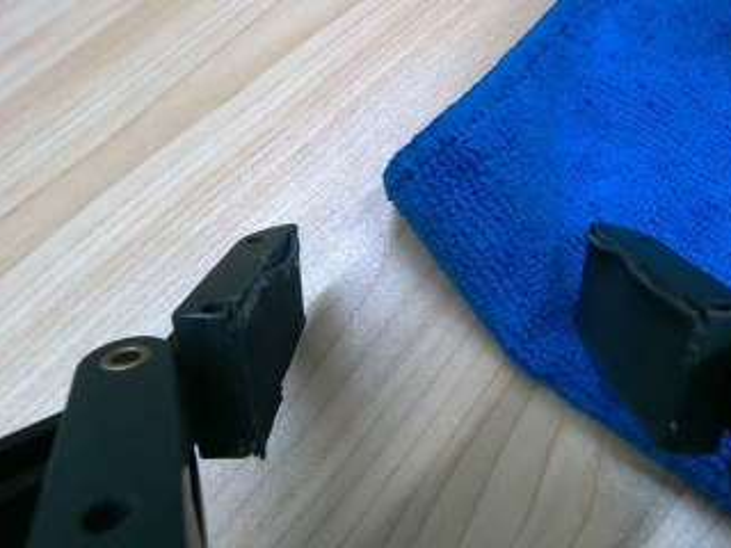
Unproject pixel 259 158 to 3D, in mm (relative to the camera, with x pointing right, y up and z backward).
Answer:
(-26, 29, -127)

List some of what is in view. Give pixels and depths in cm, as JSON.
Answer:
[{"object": "towel", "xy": [665, 147], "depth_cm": 10.4}]

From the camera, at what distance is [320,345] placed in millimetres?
107

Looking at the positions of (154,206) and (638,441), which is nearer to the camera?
(638,441)

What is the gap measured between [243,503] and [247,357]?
0.04 metres

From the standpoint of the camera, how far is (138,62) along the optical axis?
143 mm

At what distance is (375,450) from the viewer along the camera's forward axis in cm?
9.8

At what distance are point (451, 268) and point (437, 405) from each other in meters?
0.03

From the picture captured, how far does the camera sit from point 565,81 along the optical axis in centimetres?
11.1

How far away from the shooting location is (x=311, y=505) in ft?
0.31

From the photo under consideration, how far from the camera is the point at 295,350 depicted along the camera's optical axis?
4.22 inches

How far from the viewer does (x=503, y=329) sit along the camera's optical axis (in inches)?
3.71

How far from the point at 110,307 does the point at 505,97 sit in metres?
0.10

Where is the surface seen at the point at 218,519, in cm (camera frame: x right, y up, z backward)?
(-2.8, -4.7, -9.7)

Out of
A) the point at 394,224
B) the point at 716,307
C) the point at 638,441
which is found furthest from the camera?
the point at 394,224

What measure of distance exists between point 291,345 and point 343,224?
37 millimetres

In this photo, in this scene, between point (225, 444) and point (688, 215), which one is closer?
point (225, 444)

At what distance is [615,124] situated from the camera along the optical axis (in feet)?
0.35
